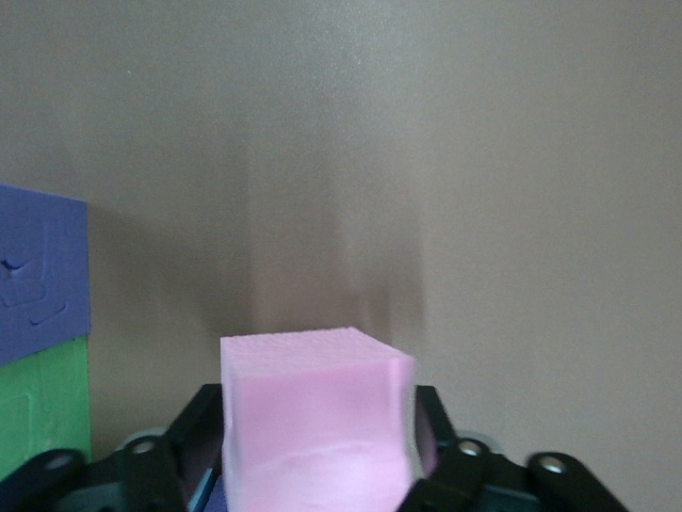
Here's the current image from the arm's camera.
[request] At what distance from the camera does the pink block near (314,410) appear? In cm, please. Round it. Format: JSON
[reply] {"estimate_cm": 14}
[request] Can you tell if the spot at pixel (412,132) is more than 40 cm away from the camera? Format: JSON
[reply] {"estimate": false}
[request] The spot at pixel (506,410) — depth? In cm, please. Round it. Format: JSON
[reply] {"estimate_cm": 20}
